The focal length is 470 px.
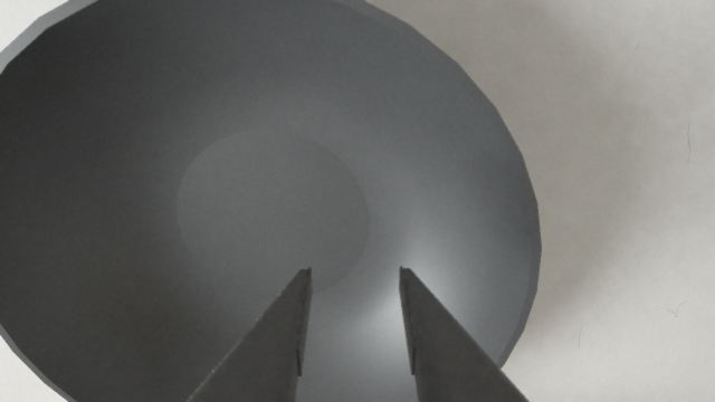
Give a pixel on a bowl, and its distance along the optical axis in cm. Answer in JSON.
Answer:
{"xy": [247, 190], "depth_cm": 19.0}

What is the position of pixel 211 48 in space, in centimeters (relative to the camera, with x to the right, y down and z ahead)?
(-4.7, -4.9, 15.1)

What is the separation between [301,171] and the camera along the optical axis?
186 mm

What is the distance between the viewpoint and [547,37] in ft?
0.544

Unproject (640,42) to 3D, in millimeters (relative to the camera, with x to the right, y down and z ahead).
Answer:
(100, -56, 166)

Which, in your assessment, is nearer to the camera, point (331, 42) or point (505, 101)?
point (331, 42)

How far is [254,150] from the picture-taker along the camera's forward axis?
182mm

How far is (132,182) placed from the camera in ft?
0.605

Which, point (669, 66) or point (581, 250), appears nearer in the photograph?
point (669, 66)

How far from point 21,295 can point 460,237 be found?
0.535 ft

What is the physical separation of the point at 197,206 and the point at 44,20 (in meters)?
0.088

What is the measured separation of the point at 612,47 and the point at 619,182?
5.4 centimetres

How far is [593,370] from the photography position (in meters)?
0.234

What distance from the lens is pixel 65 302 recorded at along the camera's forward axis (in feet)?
0.603

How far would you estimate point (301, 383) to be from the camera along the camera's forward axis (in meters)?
0.212

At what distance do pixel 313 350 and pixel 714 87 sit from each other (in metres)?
0.192

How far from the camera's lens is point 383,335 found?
206 mm
